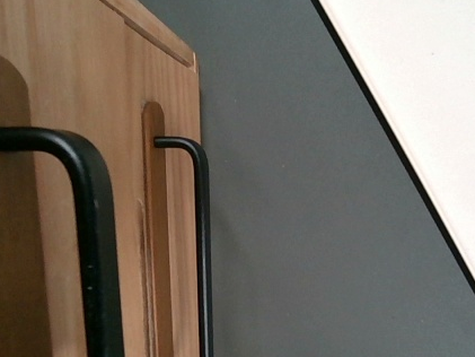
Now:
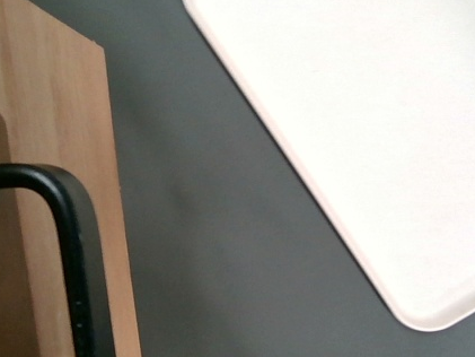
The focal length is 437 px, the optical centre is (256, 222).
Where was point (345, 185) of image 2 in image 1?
[450, 172]
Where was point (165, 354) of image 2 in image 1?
[246, 328]
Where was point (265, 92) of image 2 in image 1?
[378, 70]
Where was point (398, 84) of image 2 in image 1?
out of view
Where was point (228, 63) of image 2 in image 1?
[342, 38]
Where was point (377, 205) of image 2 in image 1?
out of view
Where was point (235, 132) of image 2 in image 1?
[342, 110]
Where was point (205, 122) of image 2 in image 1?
[312, 97]
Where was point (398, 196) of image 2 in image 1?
out of view
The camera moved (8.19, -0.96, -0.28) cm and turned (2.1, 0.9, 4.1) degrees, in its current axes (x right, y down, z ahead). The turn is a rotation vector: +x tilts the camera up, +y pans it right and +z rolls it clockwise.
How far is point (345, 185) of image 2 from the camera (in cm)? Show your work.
In image 1: (450, 172)
Lens distortion: small
Without the rotation = (450, 172) rotated by (-2.1, -0.9, -4.1) degrees = (438, 175)
Parallax in x = 438 - 345 = 93 px
Pixels from centre = 438 - 256 = 182 px
Depth = (focal length · move right - pixels from centre · move ahead) / parallax = (437 · 8.19 - 182 · (-0.28)) / 93 = (3579.03 - (-50.96)) / 93 = 3629.99 / 93 = 39.0 cm
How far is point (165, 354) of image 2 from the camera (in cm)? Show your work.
In image 1: (246, 328)
Lens distortion: small
Without the rotation = (246, 328) rotated by (-2.1, -0.9, -4.1) degrees = (247, 346)
Parallax in x = 247 - 165 = 82 px
Pixels from centre = 247 - 256 = -9 px
Depth = (focal length · move right - pixels from centre · move ahead) / parallax = (437 · 8.19 - (-9) · (-0.28)) / 82 = (3579.03 - 2.52) / 82 = 3576.51 / 82 = 43.6 cm
